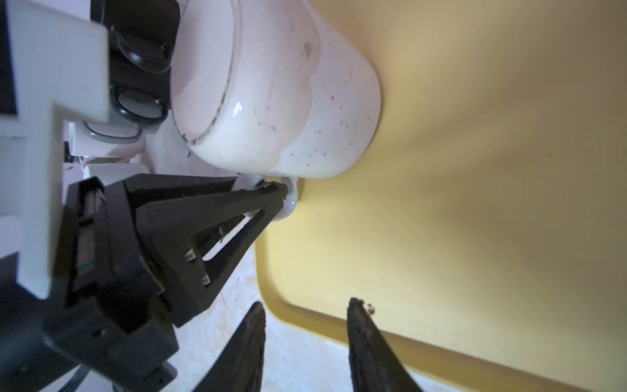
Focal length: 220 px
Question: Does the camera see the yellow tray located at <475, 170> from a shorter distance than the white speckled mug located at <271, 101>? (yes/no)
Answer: No

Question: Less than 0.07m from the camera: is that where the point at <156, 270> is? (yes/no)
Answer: No

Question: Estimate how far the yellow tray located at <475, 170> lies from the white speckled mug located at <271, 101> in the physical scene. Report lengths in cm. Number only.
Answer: 10.5

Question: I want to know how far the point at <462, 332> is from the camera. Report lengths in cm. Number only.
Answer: 11.4

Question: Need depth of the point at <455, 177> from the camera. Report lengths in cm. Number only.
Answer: 11.6

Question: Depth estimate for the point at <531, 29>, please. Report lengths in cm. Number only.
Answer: 9.7

